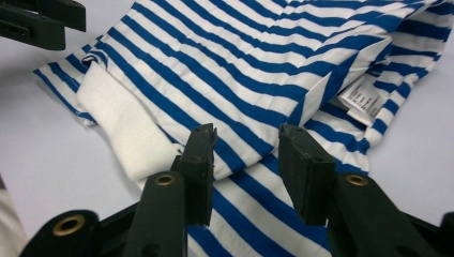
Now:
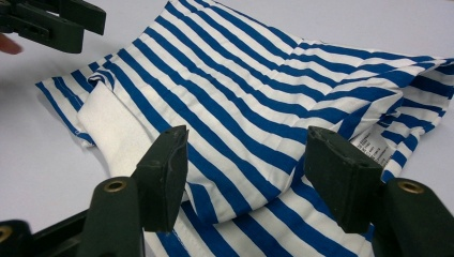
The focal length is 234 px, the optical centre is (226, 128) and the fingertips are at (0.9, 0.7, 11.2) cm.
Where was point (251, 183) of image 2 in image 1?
[244, 142]
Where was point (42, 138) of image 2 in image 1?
[47, 122]
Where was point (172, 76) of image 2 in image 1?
[163, 49]
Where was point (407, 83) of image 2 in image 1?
[395, 27]
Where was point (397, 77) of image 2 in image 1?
[385, 22]
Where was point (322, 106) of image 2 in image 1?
[311, 61]
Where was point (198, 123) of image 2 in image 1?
[191, 91]
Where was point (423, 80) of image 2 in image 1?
[418, 26]
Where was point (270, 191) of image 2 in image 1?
[263, 147]
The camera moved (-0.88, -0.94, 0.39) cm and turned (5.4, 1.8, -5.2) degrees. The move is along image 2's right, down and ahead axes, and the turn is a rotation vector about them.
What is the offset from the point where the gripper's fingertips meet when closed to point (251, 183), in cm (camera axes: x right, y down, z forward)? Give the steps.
In image 1: (244, 142)
Lens distortion: small
Without the rotation = (244, 142) rotated by (-5.4, -1.8, 5.2) degrees = (234, 166)
Parallax in x = 234 - 251 = -17 px
Pixels from centre = 234 - 226 = 8 px
Depth = (focal length · move right - pixels from centre · move ahead) / parallax = (234 · (-0.88) - 8 · 0.39) / (-17) = (-205.92 - 3.12) / (-17) = -209.04 / (-17) = 12.3 cm
Right of the camera = (x - centre x) · depth / focal length = (251 - 226) · 12.3 / 234 = 1.3 cm
Down from the camera = (y - centre y) · depth / focal length = (183 - 128) · 12.3 / 234 = 2.9 cm
From the fingertips = (right, down, depth) - fingertips = (1.3, 2.9, 12.3) - (0.9, 0.7, 11.2) = (0.4, 2.2, 1.1) cm
Between the fingers? no
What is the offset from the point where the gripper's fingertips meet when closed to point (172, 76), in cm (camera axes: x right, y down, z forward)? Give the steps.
In image 1: (163, 49)
Lens distortion: small
Without the rotation = (163, 49) rotated by (-5.4, -1.8, 5.2) degrees = (163, 67)
Parallax in x = 163 - 172 = -9 px, too small to triangulate
Depth by eye ≈ 20.4 cm
Right of the camera = (x - centre x) · depth / focal length = (172 - 226) · 20.4 / 234 = -4.7 cm
Down from the camera = (y - centre y) · depth / focal length = (76 - 128) · 20.4 / 234 = -4.5 cm
From the fingertips = (right, down, depth) - fingertips = (-4.7, -4.5, 20.4) - (0.9, 0.7, 11.2) = (-5.6, -5.2, 9.2) cm
Between the fingers? no
